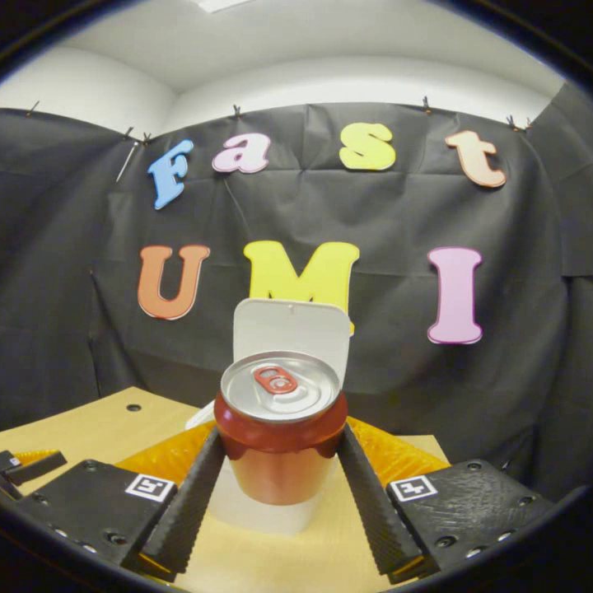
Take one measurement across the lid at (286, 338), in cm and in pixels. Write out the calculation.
Physical size ≈ 19.5 cm
Opposite edges: (233, 331), (348, 347)
Size in pixels = √((348 - 233)² + (347 - 331)²) = 116 px
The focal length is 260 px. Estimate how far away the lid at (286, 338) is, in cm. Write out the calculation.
Depth = focal length · physical size / size in pixels = 260 · 19.5 / 116 = 43.7 cm
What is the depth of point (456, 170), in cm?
60.2
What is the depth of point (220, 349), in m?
0.832
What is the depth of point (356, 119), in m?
0.708
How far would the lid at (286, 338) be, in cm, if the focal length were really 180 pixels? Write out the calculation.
Depth = focal length · physical size / size in pixels = 180 · 19.5 / 116 = 30.3 cm
